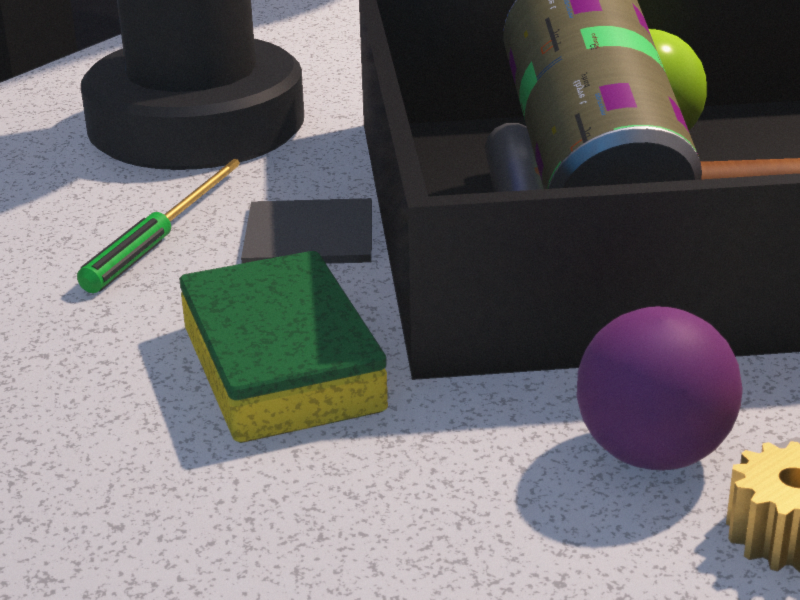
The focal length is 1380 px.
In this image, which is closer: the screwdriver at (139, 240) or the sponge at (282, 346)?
the sponge
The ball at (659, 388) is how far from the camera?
45.4 cm
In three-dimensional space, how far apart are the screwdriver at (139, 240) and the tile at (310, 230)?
7.9 cm
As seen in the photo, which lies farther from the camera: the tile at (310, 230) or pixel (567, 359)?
the tile at (310, 230)
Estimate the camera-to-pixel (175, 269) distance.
62.6 cm
